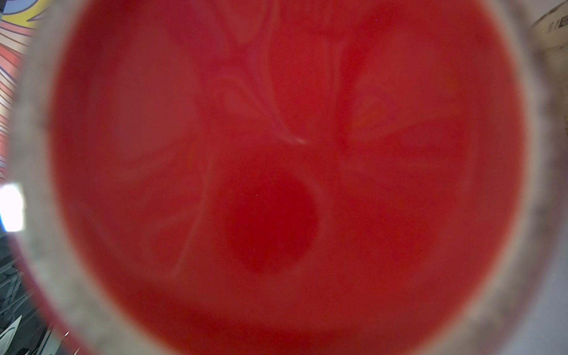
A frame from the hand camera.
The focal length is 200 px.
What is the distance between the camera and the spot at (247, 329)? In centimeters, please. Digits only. 6.9
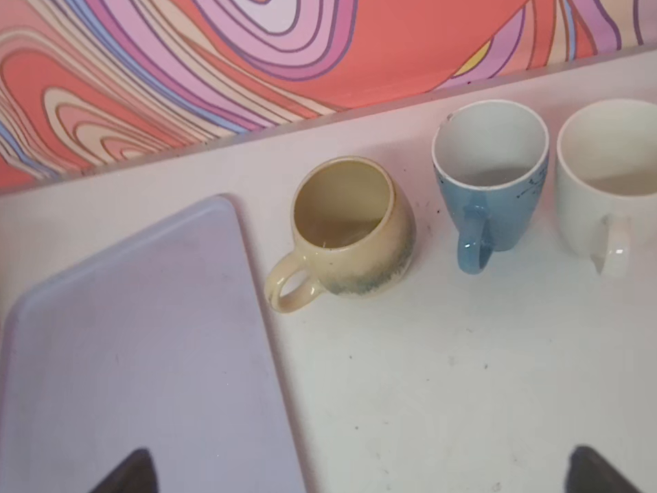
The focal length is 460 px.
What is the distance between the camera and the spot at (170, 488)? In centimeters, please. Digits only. 38.0
